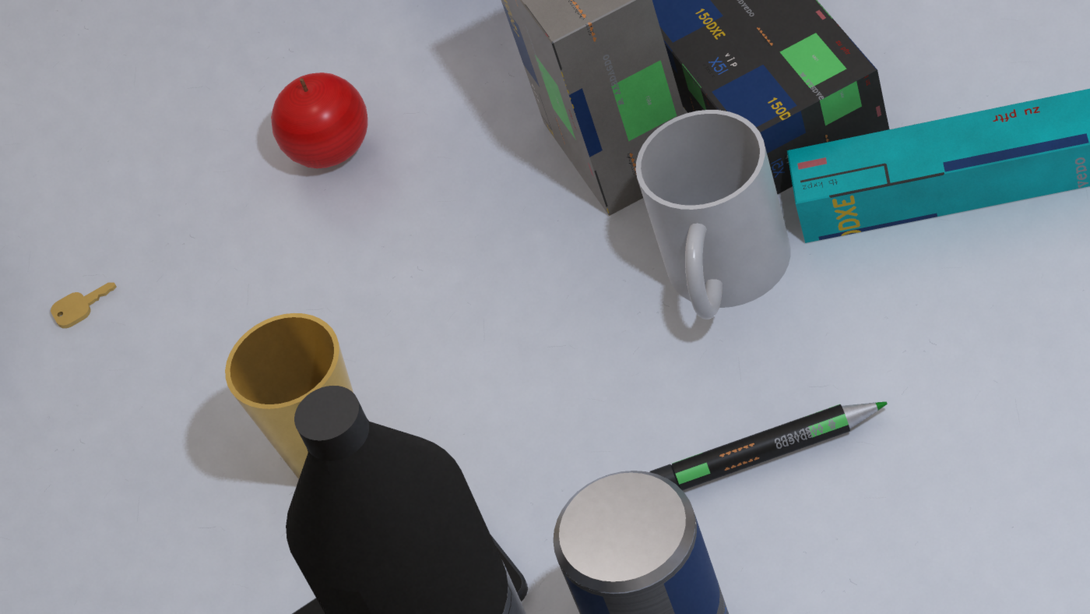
Camera distance of the mug at (725, 231)? Answer: By my estimate, the mug at (725, 231) is 1.51 m from the camera.
Range to the cup at (284, 375)? Answer: From where the picture was taken, the cup at (284, 375) is about 1.54 m away.
Between the key at (78, 305) and the cup at (284, 375), what's the distance? Answer: The distance of the key at (78, 305) from the cup at (284, 375) is about 0.21 m.
Report the depth value at the key at (78, 305). Answer: The camera is separated from the key at (78, 305) by 1.68 m.
What's the distance from my viewpoint to the spot at (694, 210)? Answer: The distance from the camera to the spot at (694, 210) is 1.49 m.
